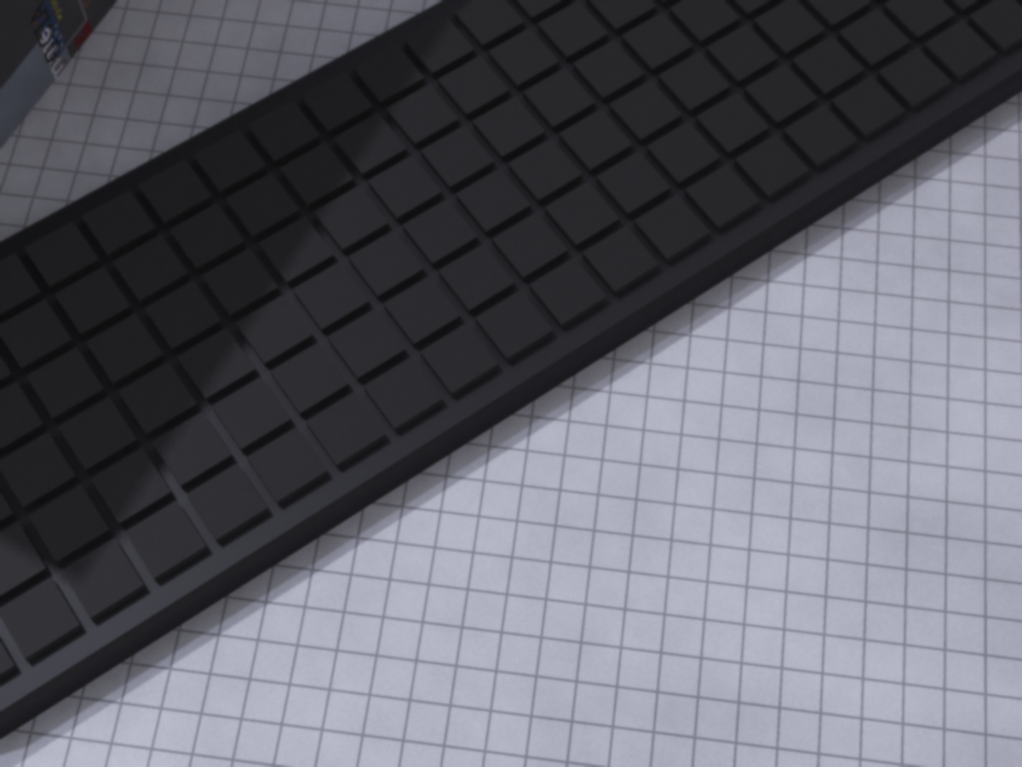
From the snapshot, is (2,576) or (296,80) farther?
(296,80)

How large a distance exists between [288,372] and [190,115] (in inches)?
4.30

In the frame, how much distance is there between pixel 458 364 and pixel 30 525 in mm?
125

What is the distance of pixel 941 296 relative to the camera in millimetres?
474

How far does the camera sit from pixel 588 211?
0.467 m

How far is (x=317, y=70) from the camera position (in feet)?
1.620

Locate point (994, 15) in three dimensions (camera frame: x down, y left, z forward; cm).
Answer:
(-11.7, -15.3, 50.0)

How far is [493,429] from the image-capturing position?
0.455 m

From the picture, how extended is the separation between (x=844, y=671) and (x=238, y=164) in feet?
0.753

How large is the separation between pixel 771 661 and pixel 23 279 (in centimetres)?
23.8

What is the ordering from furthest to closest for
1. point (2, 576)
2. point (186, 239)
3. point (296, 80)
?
point (296, 80) → point (186, 239) → point (2, 576)

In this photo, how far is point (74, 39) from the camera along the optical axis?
509mm

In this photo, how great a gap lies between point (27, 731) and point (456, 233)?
0.182 metres

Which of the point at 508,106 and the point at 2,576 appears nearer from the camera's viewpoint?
the point at 2,576

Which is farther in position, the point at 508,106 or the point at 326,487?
the point at 508,106

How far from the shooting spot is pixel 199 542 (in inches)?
16.58

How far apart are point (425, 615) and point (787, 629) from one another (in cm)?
9.9

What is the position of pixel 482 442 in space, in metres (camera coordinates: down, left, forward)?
(0.017, 0.008, 0.453)

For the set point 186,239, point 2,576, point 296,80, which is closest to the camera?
point 2,576

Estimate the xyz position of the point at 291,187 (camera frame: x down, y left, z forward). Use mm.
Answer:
(-59, 66, 475)

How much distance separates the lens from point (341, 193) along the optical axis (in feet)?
1.554

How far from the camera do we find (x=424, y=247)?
1.515ft

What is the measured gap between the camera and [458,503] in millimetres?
445
